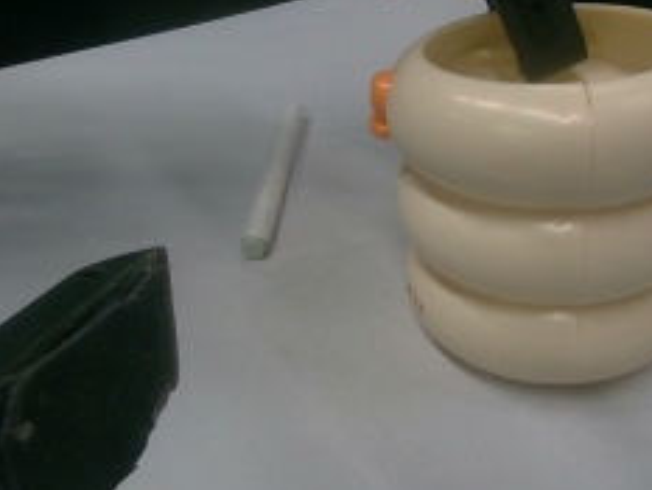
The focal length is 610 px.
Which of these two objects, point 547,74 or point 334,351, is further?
point 334,351

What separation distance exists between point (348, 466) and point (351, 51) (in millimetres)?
377

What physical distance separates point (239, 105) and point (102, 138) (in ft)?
0.292

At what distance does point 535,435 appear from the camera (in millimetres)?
181

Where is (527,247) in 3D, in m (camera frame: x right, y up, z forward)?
(0.055, -0.001, 0.160)

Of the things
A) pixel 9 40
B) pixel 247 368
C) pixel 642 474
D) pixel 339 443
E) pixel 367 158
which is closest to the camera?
pixel 642 474

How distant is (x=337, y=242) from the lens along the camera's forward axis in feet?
0.914

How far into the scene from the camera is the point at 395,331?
22.7 cm

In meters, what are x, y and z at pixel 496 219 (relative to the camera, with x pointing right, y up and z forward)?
(0.047, 0.007, 0.163)

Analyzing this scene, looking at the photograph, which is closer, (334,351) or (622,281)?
(622,281)

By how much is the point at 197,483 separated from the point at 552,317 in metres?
0.117

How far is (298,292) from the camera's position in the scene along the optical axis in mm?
255

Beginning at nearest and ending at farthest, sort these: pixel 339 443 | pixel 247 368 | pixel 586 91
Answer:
pixel 586 91 < pixel 339 443 < pixel 247 368

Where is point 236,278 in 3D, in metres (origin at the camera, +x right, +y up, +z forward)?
(-0.037, -0.014, 0.268)

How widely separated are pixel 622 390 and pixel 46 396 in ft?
0.582

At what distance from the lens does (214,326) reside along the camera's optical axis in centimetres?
24.5

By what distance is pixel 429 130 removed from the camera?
0.161m

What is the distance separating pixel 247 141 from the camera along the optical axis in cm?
37.8

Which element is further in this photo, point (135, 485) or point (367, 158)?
point (367, 158)

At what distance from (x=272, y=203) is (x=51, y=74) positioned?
0.318 metres

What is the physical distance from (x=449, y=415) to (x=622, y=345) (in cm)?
5.9

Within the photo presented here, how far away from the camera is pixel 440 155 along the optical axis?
0.526 feet

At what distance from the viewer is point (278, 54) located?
1.637ft
